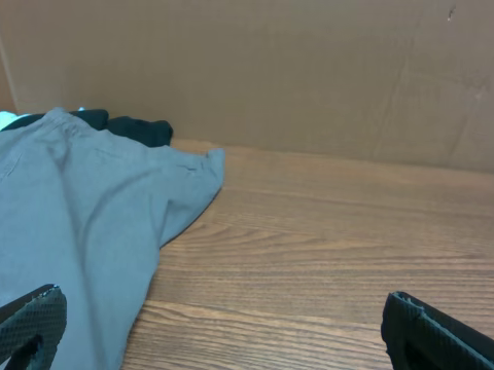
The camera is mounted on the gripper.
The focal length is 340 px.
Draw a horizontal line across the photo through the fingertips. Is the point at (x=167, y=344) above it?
no
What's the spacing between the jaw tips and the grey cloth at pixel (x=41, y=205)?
27.6 cm
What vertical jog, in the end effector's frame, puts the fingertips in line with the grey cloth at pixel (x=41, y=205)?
8.0 cm down
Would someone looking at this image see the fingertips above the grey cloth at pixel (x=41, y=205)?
no
